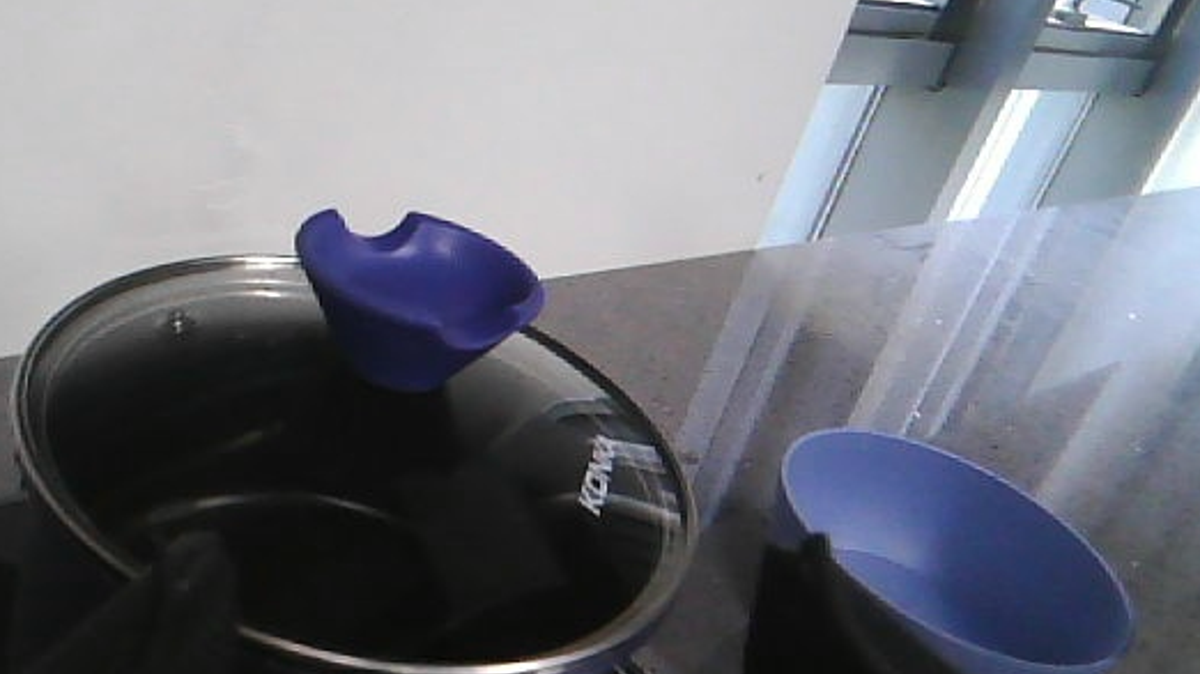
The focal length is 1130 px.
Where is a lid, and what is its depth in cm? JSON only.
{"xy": [221, 389], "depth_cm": 33.0}
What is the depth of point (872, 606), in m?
0.099
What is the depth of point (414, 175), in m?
0.628
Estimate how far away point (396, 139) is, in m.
0.605
